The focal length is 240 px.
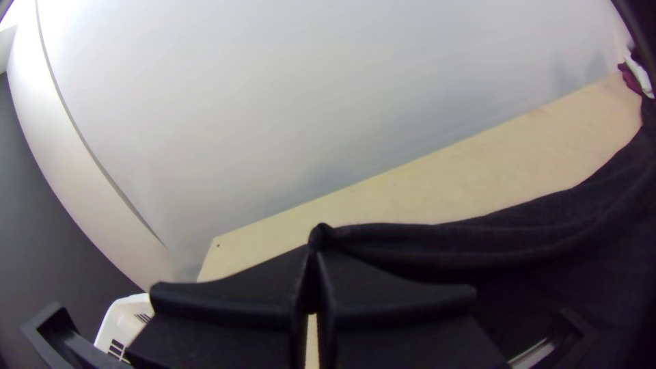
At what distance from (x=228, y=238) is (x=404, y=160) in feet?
1.177

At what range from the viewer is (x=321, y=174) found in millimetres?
469

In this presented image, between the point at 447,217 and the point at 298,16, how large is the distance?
1.177 ft

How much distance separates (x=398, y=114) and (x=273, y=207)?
32.6cm

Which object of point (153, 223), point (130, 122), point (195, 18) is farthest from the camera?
point (153, 223)

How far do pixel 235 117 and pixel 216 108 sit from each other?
0.134 ft

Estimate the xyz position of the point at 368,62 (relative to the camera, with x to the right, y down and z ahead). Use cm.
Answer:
(9.6, -21.2, 34.6)

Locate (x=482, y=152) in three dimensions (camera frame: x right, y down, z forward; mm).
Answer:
(217, -47, 241)

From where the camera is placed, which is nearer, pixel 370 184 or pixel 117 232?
pixel 370 184

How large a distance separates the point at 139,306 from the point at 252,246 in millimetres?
315

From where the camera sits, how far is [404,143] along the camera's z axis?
16.68 inches

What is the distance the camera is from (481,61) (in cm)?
31.5

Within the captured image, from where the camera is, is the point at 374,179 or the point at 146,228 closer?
the point at 374,179

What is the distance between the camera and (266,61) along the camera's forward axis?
350 mm

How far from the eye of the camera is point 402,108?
1.269 ft

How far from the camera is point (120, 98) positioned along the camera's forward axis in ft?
1.233

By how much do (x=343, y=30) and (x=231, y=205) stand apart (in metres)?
0.430

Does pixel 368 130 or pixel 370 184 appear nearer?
pixel 370 184

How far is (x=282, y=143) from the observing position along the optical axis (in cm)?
43.7

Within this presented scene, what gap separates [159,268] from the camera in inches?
29.54

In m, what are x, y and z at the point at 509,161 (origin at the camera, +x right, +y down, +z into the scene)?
(0.234, -0.033, 0.205)

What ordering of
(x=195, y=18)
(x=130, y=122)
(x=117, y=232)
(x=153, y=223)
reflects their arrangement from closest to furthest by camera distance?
(x=195, y=18)
(x=130, y=122)
(x=153, y=223)
(x=117, y=232)

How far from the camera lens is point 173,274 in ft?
2.495
